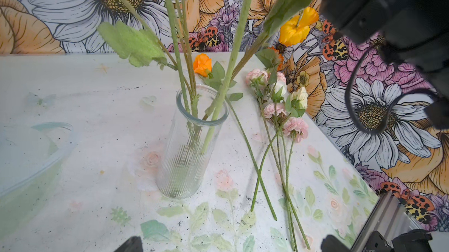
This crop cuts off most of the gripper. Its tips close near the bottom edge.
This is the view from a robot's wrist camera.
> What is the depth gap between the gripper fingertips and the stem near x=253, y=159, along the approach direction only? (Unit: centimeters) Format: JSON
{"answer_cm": 34.6}
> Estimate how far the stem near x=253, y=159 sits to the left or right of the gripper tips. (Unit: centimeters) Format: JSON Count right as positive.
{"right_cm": 5.0}
